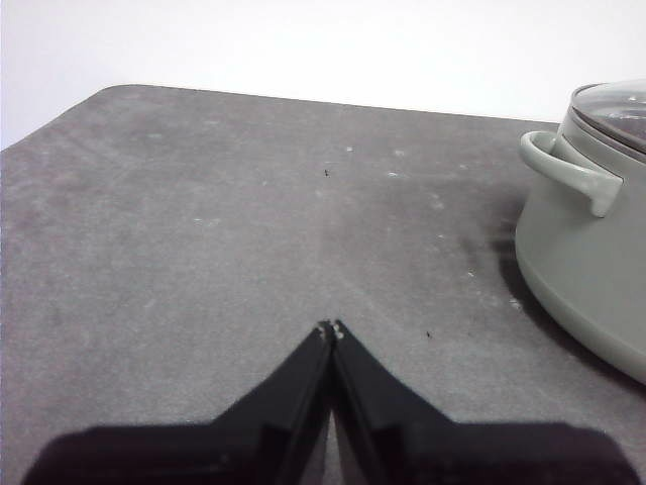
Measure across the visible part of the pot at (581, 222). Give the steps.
Physical size ~ 18.1 cm
Opposite edges: (580, 88), (580, 341)
Apparent size = 341 - 88 = 253 px
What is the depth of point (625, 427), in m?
0.26
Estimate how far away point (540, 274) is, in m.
0.31
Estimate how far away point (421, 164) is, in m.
0.57
